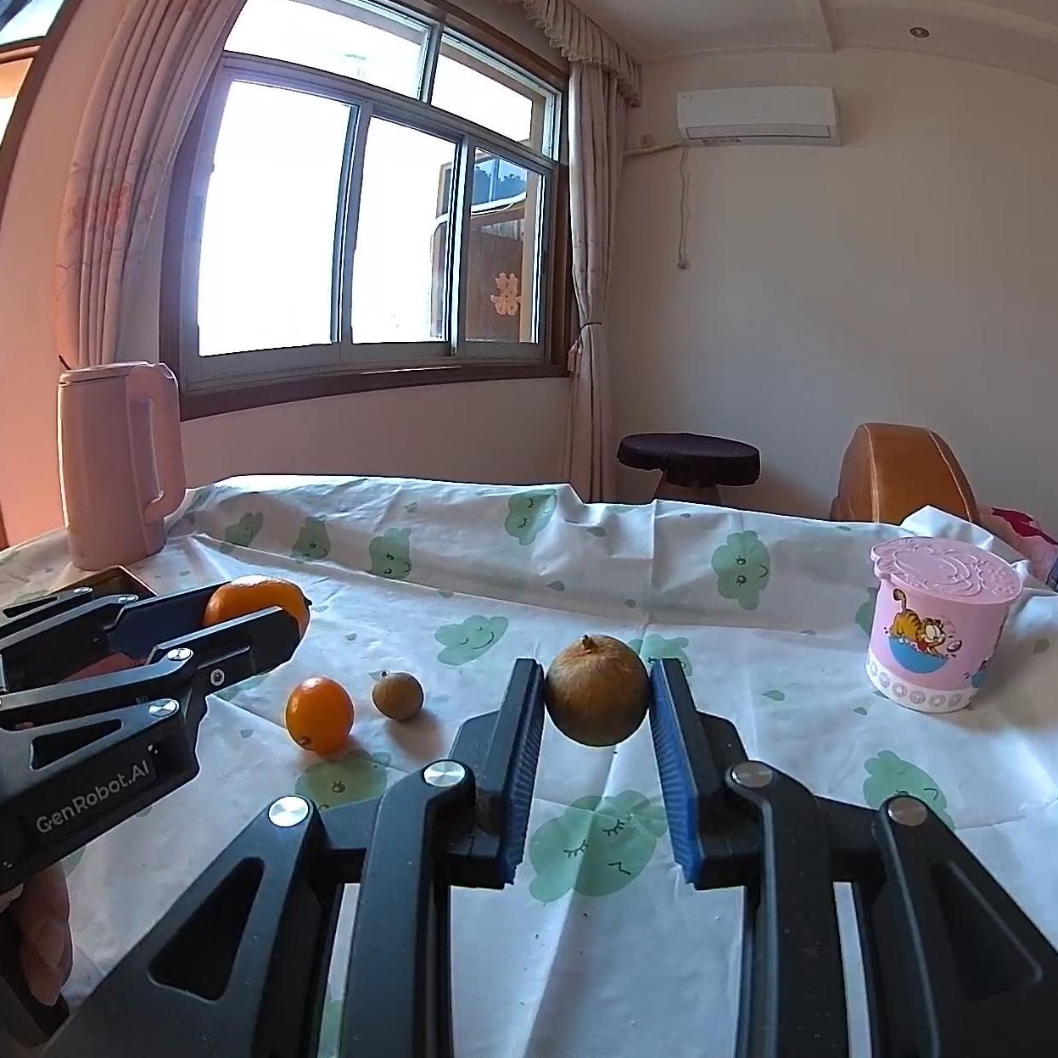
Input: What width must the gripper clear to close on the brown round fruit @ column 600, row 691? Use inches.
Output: 1.0 in
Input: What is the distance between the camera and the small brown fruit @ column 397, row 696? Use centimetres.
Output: 24.6 cm
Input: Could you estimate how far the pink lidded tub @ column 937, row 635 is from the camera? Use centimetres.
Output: 24.1 cm
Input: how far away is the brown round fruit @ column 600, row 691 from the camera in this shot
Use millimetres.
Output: 110 mm
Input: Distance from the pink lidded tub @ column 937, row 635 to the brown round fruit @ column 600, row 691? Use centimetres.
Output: 23.3 cm
